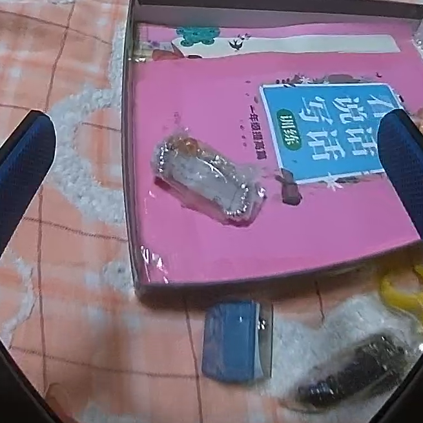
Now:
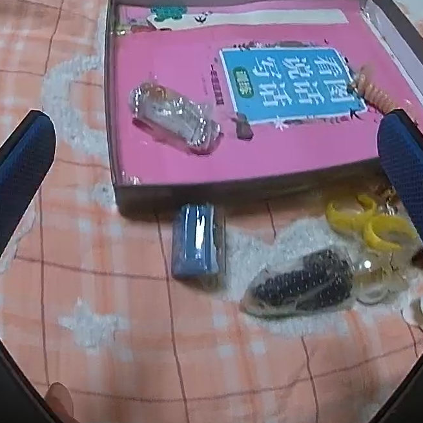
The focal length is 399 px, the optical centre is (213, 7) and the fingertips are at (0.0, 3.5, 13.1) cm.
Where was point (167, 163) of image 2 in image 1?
[199, 237]
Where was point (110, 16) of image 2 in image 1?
[127, 37]
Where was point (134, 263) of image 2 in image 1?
[157, 359]
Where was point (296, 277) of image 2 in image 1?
[346, 369]
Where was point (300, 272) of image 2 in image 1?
[351, 364]
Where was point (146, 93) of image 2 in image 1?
[174, 150]
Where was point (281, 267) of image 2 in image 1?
[328, 354]
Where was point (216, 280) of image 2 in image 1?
[257, 381]
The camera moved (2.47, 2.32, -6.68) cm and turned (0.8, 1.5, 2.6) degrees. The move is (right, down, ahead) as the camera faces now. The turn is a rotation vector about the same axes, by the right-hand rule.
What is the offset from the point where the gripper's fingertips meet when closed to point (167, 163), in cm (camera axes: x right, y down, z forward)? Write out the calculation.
In image 1: (199, 237)
Lens distortion: too large to triangulate
Depth ≈ 26.4 cm
Right of the camera ≈ -3.3 cm
Down from the camera ≈ 11.0 cm
From the fingertips = (right, down, depth) − fingertips = (-3.3, 11.0, 26.4) − (0.0, 3.5, 13.1) = (-3.3, 7.5, 13.3) cm
Would the fingertips close on that exact spot? no
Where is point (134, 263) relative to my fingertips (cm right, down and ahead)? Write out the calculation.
In image 1: (157, 359)
Lens distortion: too large to triangulate
Depth ≈ 20.2 cm
Right of the camera ≈ -4.8 cm
Down from the camera ≈ 15.6 cm
From the fingertips = (right, down, depth) − fingertips = (-4.8, 15.6, 20.2) − (0.0, 3.5, 13.1) = (-4.8, 12.1, 7.1) cm
Would the fingertips close on that exact spot? no
